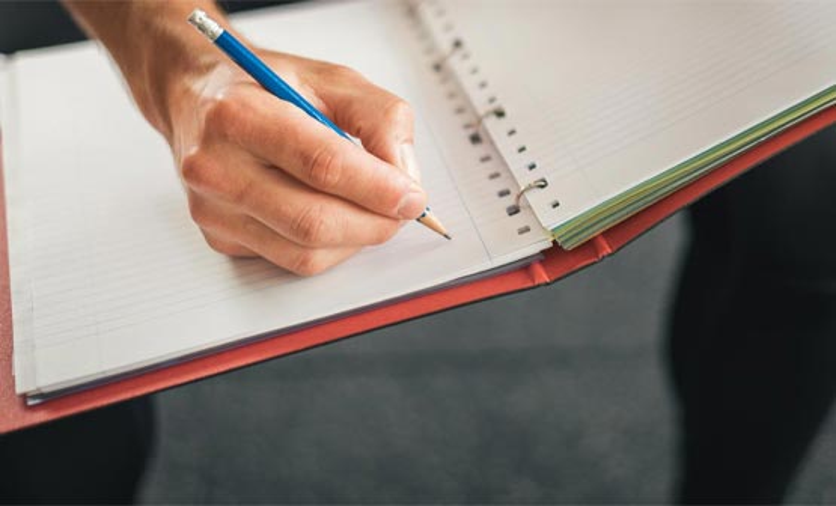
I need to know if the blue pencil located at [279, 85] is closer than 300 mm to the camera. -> nope
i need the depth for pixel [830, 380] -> roughly 702 mm
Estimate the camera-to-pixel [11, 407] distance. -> roughly 558 mm
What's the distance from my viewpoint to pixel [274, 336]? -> roughly 565 mm
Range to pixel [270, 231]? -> roughly 570 mm
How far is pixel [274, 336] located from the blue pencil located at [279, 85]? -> roughly 104 mm
